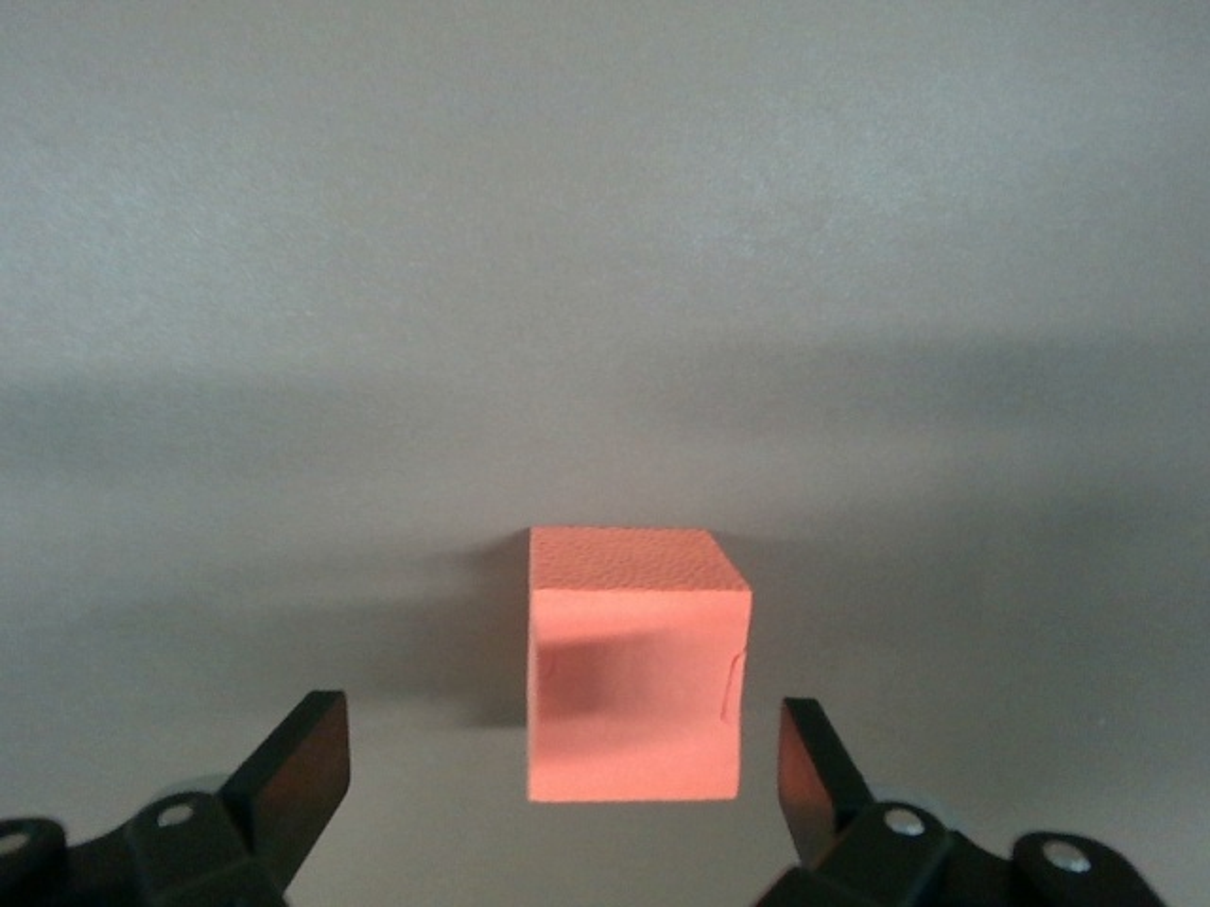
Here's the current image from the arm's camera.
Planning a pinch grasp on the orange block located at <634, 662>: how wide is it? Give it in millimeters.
approx. 57mm
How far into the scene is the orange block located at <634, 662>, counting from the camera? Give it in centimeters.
approx. 18.9cm
